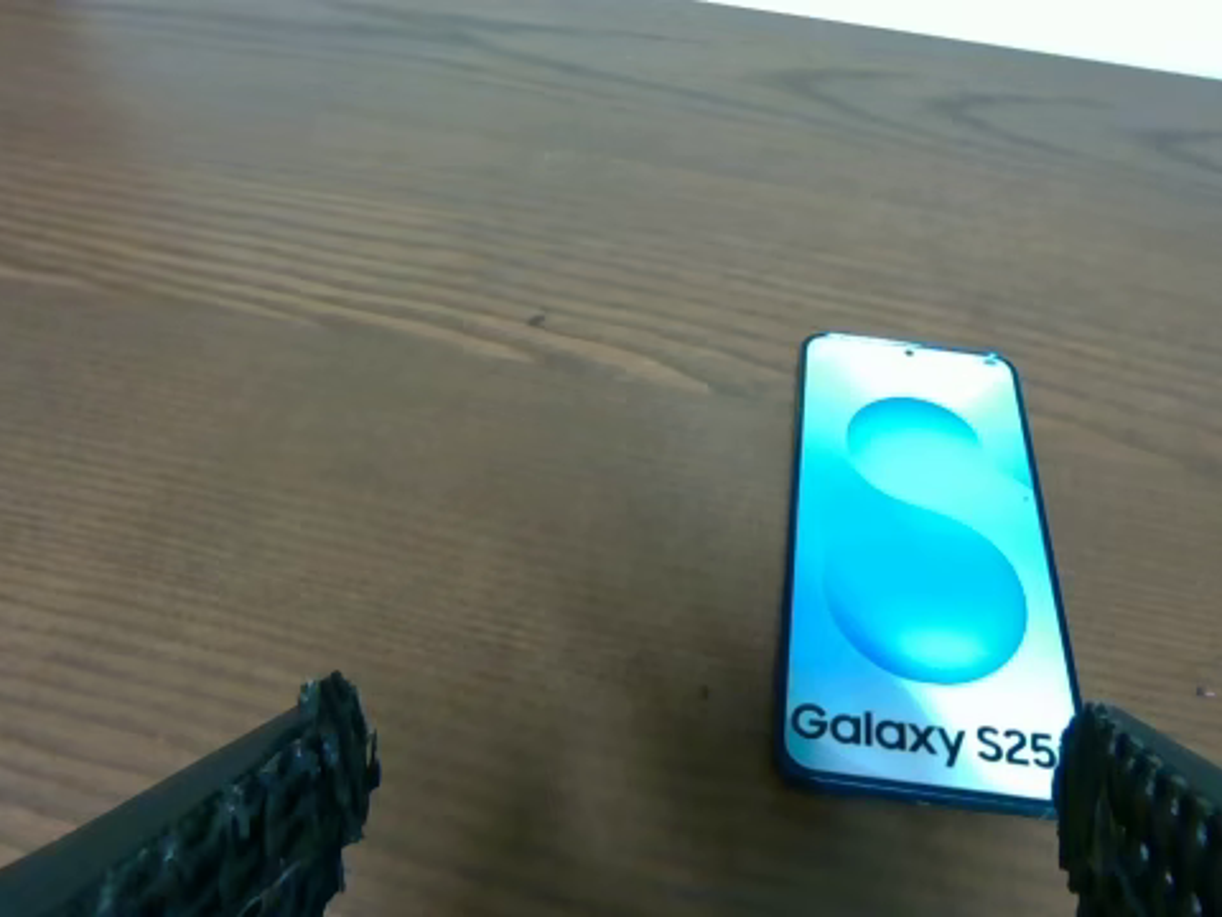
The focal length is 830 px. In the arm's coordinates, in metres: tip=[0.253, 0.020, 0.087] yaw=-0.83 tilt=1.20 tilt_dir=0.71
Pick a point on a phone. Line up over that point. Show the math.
Phone: pixel (925, 673)
Where the gripper would land: below the image
Error right in the image: about 0.060 m
Error up in the image: about 0.060 m
Image right, in the arm's axes = (cos(yaw), sin(yaw)) = (cos(-0.83), sin(-0.83)) = (0.675, -0.738)
Image up, in the arm's axes = (-sin(yaw), cos(yaw)) = (0.738, 0.675)
Move = error right * image right + error up * image up = 0.060 * (0.675, -0.738) + 0.060 * (0.738, 0.675) = (0.085, -0.004) m
New position = tip + move = (0.253, 0.020) + (0.085, -0.004) = (0.338, 0.016) m
Length of the move = sqrt(0.085^2 + (-0.004)^2) = 0.085 m
Already lined up (within 0.02 m)? 0.085 >= 0.02, so no
